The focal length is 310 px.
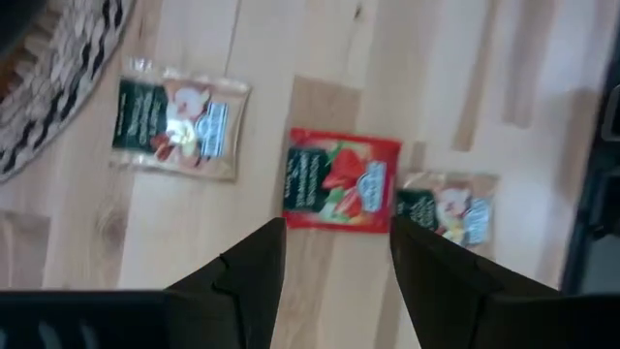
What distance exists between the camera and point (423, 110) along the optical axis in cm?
21.7

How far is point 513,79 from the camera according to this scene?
225 millimetres

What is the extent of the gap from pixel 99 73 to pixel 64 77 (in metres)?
0.018

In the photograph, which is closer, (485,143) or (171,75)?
(171,75)

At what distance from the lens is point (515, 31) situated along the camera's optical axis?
0.730 ft

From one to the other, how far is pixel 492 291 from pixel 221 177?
0.168 meters

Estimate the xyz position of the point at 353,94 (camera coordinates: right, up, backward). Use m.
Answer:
(0.027, 0.055, -0.210)

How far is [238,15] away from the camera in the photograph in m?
0.195

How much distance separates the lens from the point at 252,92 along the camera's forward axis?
0.656 feet

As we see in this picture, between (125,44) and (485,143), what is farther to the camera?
(485,143)

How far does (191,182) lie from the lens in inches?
7.81

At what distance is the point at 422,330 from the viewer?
0.082m

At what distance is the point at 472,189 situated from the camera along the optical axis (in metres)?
0.225

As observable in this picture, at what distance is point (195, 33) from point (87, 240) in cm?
14.4

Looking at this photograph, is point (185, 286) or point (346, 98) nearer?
point (185, 286)

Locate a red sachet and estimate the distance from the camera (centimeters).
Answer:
(341, 181), 20.9 centimeters

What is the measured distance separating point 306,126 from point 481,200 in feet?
0.452

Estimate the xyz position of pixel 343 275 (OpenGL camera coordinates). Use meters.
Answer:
(0.022, -0.068, -0.218)
